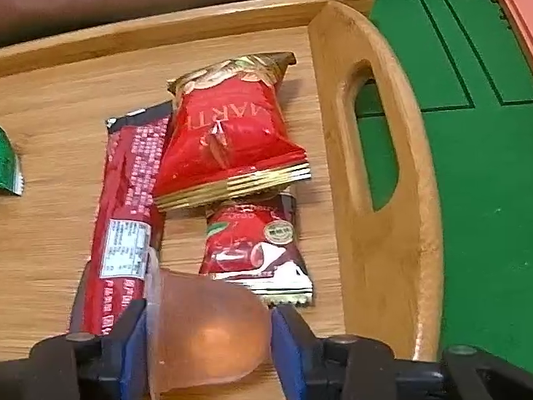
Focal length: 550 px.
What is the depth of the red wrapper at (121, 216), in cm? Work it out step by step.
Physical size ≈ 2.7 cm
Opposite edges: (97, 213), (163, 223)
Apparent size = √((163 − 97)² + (223 − 213)²) = 67 px
Depth = focal length × physical size / apparent size = 550 × 2.7 / 67 = 22.2 cm
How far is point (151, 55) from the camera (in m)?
0.324
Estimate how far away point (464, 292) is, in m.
0.186
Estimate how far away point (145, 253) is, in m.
0.202
